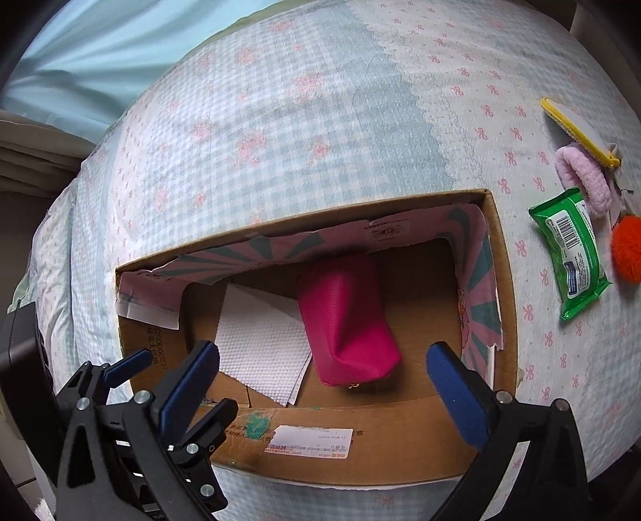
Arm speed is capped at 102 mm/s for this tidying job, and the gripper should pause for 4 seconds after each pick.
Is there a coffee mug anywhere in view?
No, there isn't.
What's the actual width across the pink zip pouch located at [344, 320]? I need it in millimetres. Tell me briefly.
The pink zip pouch located at [344, 320]: about 63 millimetres.
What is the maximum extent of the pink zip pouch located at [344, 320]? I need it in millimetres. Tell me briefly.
95 millimetres or so.
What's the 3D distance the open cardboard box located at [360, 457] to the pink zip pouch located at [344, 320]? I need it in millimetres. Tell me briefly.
Roughly 101 millimetres in a straight line.
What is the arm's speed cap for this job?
The arm's speed is capped at 102 mm/s.
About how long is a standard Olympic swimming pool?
50 metres.
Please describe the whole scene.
An open cardboard box sits on a pastel patterned bedspread, holding a bright pink pouch and a folded white textured piece. To the right are a green packet, a yellow-edged item, a fluffy pink loop and a fuzzy orange ball. Dark gripper parts with blue pads reach in from the bottom of the view.
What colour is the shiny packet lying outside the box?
The packet is mainly green, with some white and black on it.
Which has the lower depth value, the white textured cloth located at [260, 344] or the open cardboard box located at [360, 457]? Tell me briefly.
the open cardboard box
